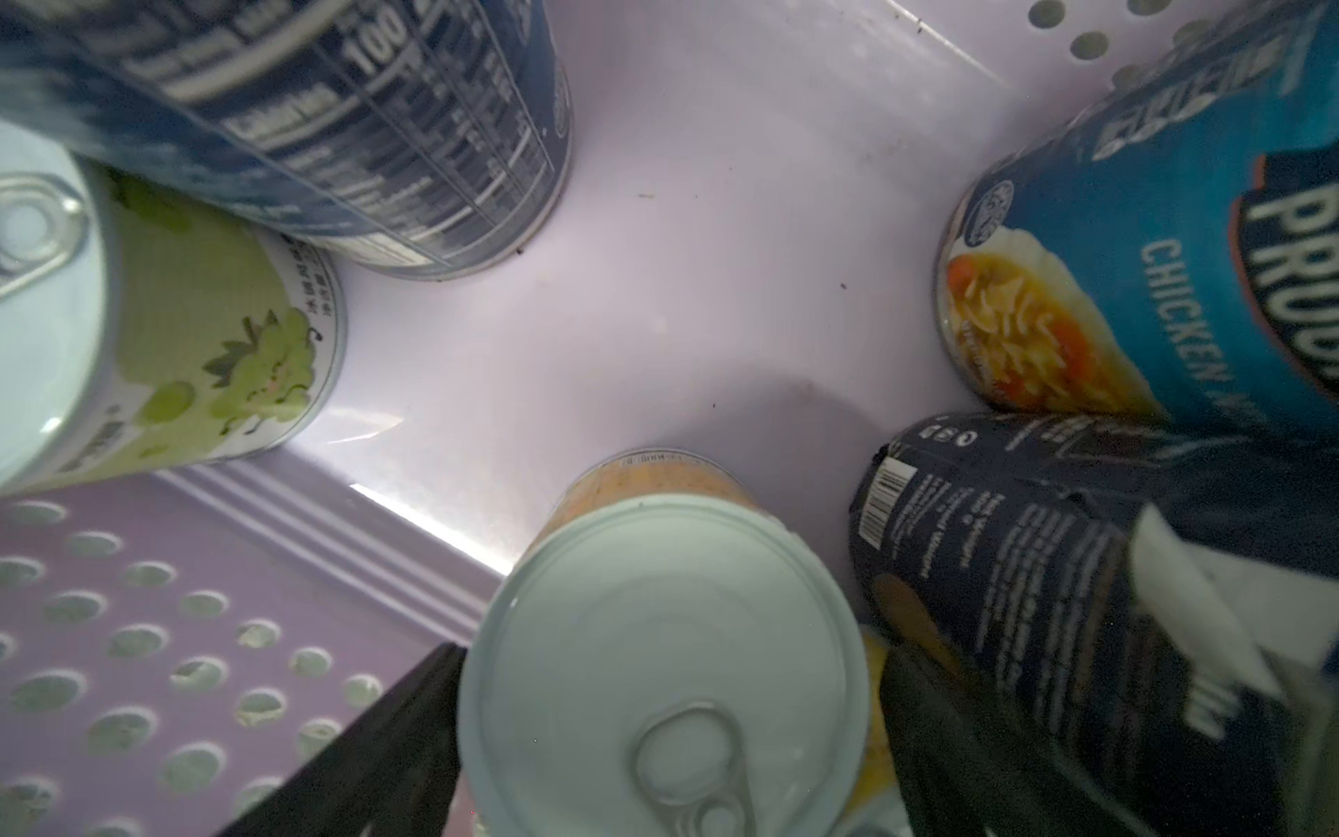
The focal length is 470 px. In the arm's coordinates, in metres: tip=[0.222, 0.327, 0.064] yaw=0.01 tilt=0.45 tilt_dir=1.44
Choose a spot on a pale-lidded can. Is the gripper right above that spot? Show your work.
Pale-lidded can: at (664, 651)
Spot straight below the gripper: (674, 676)
Offset right in the image ≈ -0.003 m
Offset up in the image ≈ 0.013 m
Image right, in the arm's axes = (cos(yaw), sin(yaw)) = (cos(0.01), sin(0.01)) = (1.000, 0.010)
Image up, in the arm's axes = (-sin(yaw), cos(yaw)) = (-0.010, 1.000)
Move = offset right * image right + offset up * image up = -0.003 * (1.000, 0.010) + 0.013 * (-0.010, 1.000) = (-0.003, 0.013) m
Target = tip + move = (0.222, 0.327) + (-0.003, 0.013) = (0.219, 0.340) m
Distance to move = sqrt((-0.003)^2 + 0.013^2) = 0.013 m
Lined up (within 0.02 m)? 0.013 < 0.02, so yes
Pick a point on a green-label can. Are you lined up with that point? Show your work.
Green-label can: at (202, 363)
Spot straight below the gripper: (674, 676)
Offset right in the image ≈ -0.092 m
Offset up in the image ≈ 0.058 m
Image right, in the arm's axes = (cos(yaw), sin(yaw)) = (cos(0.01), sin(0.01)) = (1.000, 0.010)
Image up, in the arm's axes = (-sin(yaw), cos(yaw)) = (-0.010, 1.000)
Move = offset right * image right + offset up * image up = -0.092 * (1.000, 0.010) + 0.058 * (-0.010, 1.000) = (-0.093, 0.057) m
Target = tip + move = (0.222, 0.327) + (-0.093, 0.057) = (0.129, 0.384) m
Distance to move = sqrt((-0.093)^2 + 0.057^2) = 0.109 m
Lined up (within 0.02 m)? 0.109 >= 0.02, so no
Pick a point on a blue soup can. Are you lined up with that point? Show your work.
Blue soup can: at (1123, 289)
Spot straight below the gripper: (674, 676)
Offset right in the image ≈ 0.080 m
Offset up in the image ≈ 0.071 m
Image right, in the arm's axes = (cos(yaw), sin(yaw)) = (cos(0.01), sin(0.01)) = (1.000, 0.010)
Image up, in the arm's axes = (-sin(yaw), cos(yaw)) = (-0.010, 1.000)
Move = offset right * image right + offset up * image up = 0.080 * (1.000, 0.010) + 0.071 * (-0.010, 1.000) = (0.079, 0.072) m
Target = tip + move = (0.222, 0.327) + (0.079, 0.072) = (0.301, 0.399) m
Distance to move = sqrt(0.079^2 + 0.072^2) = 0.107 m
Lined up (within 0.02 m)? 0.107 >= 0.02, so no
